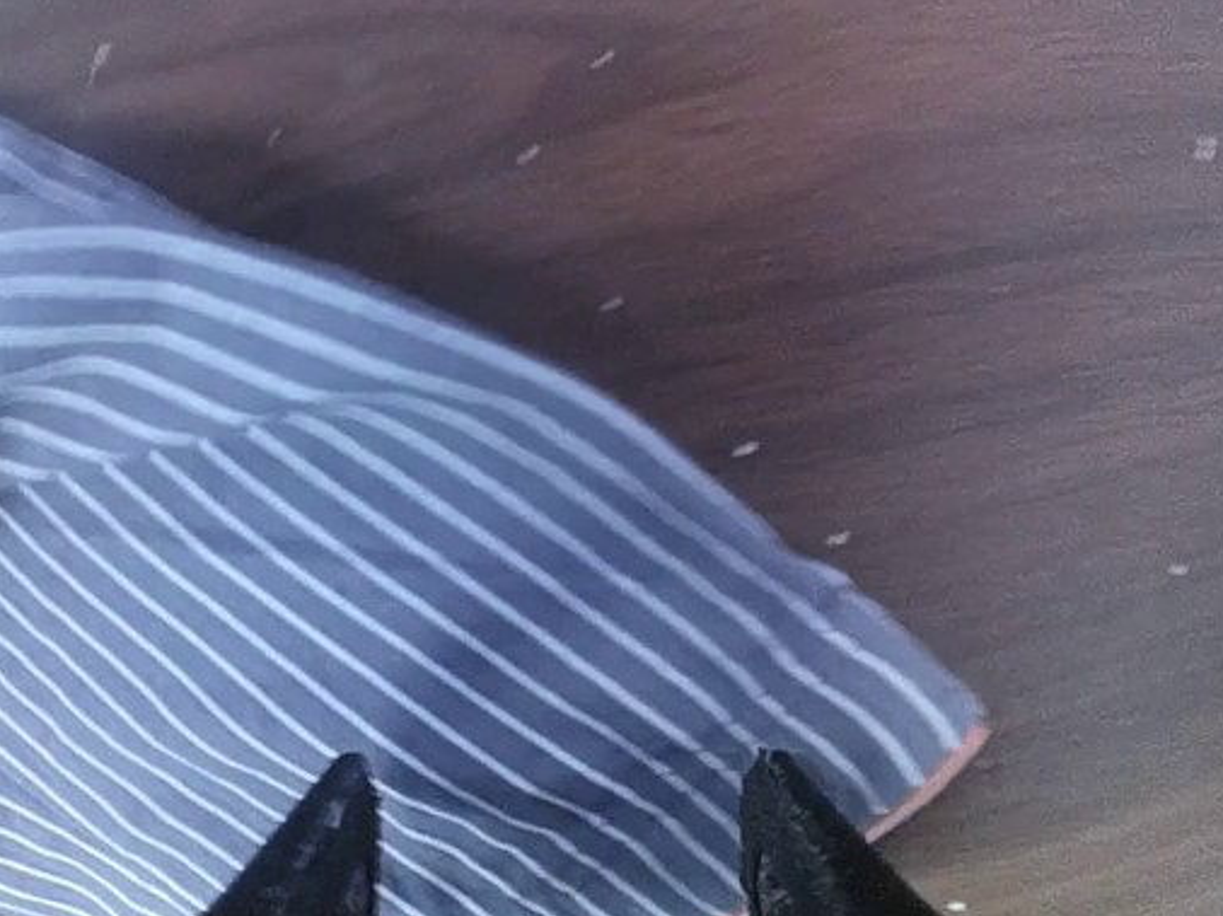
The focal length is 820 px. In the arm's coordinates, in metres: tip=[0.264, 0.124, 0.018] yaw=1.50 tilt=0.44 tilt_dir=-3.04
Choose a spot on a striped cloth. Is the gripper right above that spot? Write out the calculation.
Striped cloth: at (250, 603)
Spot straight below the gripper: (565, 765)
Offset right in the image ≈ -0.043 m
Offset up in the image ≈ 0.022 m
Image right, in the arm's axes = (cos(yaw), sin(yaw)) = (cos(1.50), sin(1.50)) = (0.071, 0.997)
Image up, in the arm's axes = (-sin(yaw), cos(yaw)) = (-0.997, 0.071)
Move = offset right × image right + offset up × image up = -0.043 × (0.071, 0.997) + 0.022 × (-0.997, 0.071) = (-0.025, -0.041) m
New position = tip + move = (0.264, 0.124) + (-0.025, -0.041) = (0.239, 0.083) m
Length of the move = √((-0.025)² + (-0.041)²) = 0.048 m
Lined up (within 0.02 m)? 0.048 ≥ 0.02, so no
